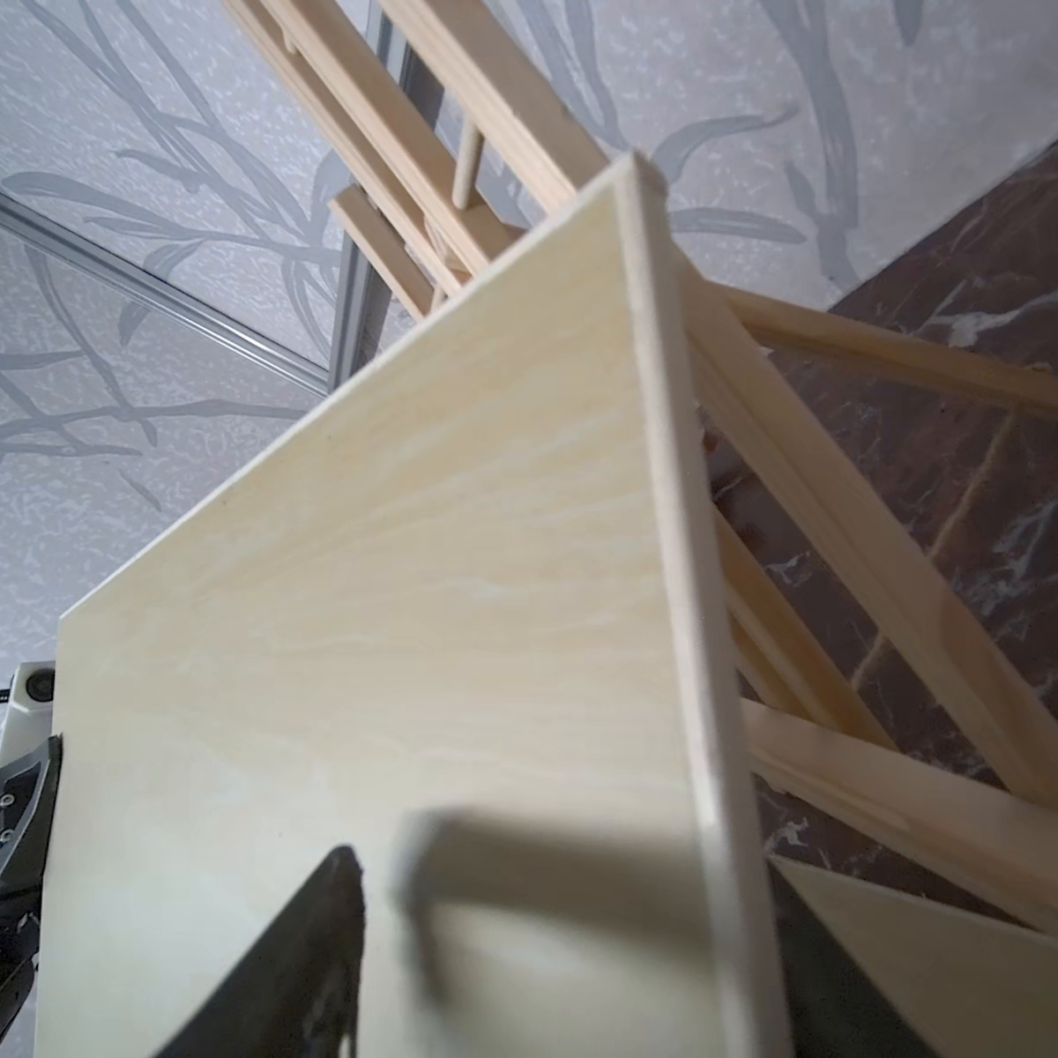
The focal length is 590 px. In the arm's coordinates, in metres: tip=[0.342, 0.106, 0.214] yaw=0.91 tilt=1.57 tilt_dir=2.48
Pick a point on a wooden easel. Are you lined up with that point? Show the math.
Wooden easel: pixel (1047, 846)
Going straight down, the gripper lands at: (542, 872)
Error right in the picture ≈ 0.030 m
Error up in the picture ≈ 0.026 m
Picture right, in the arm's axes = (cos(yaw), sin(yaw)) = (cos(0.91), sin(0.91)) = (0.614, 0.790)
Picture up, in the arm's axes = (-sin(yaw), cos(yaw)) = (-0.790, 0.614)
Move = error right × picture right + error up × picture up = 0.030 × (0.614, 0.790) + 0.026 × (-0.790, 0.614) = (-0.002, 0.040) m
Target = tip + move = (0.342, 0.106) + (-0.002, 0.040) = (0.340, 0.146) m
Distance to move = √((-0.002)² + 0.040²) = 0.040 m
Lined up (within 0.02 m)? 0.040 ≥ 0.02, so no
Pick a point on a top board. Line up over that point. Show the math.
Top board: pixel (419, 633)
Going straight down, the gripper lands at: (542, 872)
Error right in the picture ≈ 0.016 m (measured in the arm's xy plane; from this camera angle, the point appears left of the landing spot)
Error up in the picture ≈ 0.019 m
Picture right, in the arm's axes = (cos(yaw), sin(yaw)) = (cos(0.91), sin(0.91)) = (0.614, 0.790)
Picture up, in the arm's axes = (-sin(yaw), cos(yaw)) = (-0.790, 0.614)
Move = error right × picture right + error up × picture up = 0.016 × (0.614, 0.790) + 0.019 × (-0.790, 0.614) = (-0.005, 0.024) m
Target = tip + move = (0.342, 0.106) + (-0.005, 0.024) = (0.337, 0.130) m
Distance to move = √((-0.005)² + 0.024²) = 0.025 m
Lined up to begin with (within 0.02 m)? 0.025 ≥ 0.02, so no
